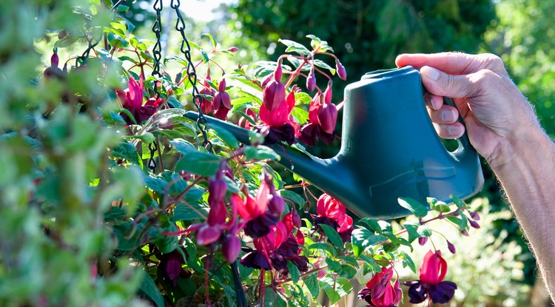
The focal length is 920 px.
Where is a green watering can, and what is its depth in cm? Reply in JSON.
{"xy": [385, 150], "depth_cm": 94.2}
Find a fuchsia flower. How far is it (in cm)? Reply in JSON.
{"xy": [320, 120], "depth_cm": 87.3}
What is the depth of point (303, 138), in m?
0.91
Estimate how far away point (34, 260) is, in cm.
52.8
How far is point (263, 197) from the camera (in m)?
0.70
